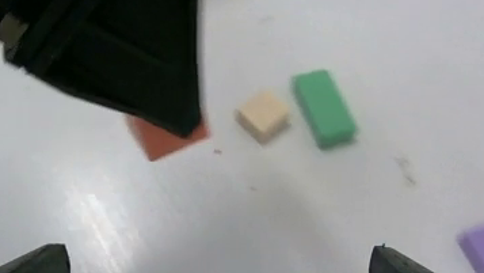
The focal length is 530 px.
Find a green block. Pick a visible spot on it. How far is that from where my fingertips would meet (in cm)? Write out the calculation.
Where the fingertips would meet: pixel (216, 258), depth ≈ 14.9 cm
Green block: pixel (316, 93), depth ≈ 40.4 cm
Ahead = object depth - fingertip depth = 40.4 - 14.9 = 25.5 cm
Right of the fingertips ≈ 6.6 cm
Down from the fingertips ≈ -9.3 cm
Straight-line distance = √(ahead² + right² + down²) = √(25.5² + 6.6² + (-9.3)²) = 27.9 cm
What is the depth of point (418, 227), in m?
0.373
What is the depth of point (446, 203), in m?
0.383
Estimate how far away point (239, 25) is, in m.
0.449
